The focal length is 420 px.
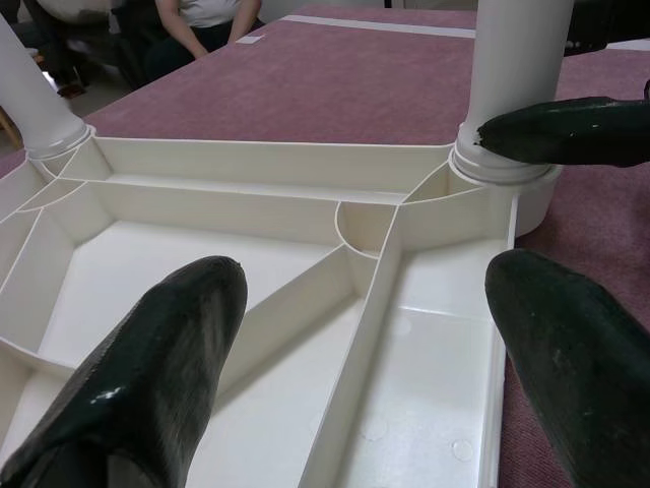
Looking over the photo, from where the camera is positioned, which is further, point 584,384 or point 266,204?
point 266,204

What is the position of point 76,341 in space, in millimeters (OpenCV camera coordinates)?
(-142, 56, 226)

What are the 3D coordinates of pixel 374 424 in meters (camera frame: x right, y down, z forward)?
(0.017, 0.074, 0.166)

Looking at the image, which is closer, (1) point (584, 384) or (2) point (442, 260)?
(1) point (584, 384)

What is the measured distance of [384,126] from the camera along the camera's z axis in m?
0.360

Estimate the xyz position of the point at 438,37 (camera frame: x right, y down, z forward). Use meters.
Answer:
(0.123, -0.236, 0.480)

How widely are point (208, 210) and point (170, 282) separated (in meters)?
0.188

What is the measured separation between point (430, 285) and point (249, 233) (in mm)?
117

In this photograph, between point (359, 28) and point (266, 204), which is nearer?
point (266, 204)

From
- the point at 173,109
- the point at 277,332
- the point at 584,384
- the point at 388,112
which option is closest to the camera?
the point at 584,384

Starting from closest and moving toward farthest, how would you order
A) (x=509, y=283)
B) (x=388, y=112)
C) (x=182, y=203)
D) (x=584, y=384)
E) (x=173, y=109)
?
(x=584, y=384), (x=509, y=283), (x=182, y=203), (x=388, y=112), (x=173, y=109)

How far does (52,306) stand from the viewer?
0.825 feet

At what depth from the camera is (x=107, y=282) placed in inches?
10.25

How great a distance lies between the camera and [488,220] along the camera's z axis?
0.215m

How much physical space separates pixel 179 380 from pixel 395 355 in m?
0.136

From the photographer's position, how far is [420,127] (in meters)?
0.347

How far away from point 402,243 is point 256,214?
0.291 ft

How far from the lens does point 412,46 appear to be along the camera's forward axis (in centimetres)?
47.6

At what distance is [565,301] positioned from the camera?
0.237 feet

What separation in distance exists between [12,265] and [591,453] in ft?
0.920

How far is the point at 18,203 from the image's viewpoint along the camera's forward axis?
12.37 inches

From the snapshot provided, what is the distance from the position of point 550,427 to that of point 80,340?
236 millimetres

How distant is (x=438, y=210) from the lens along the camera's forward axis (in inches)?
8.34
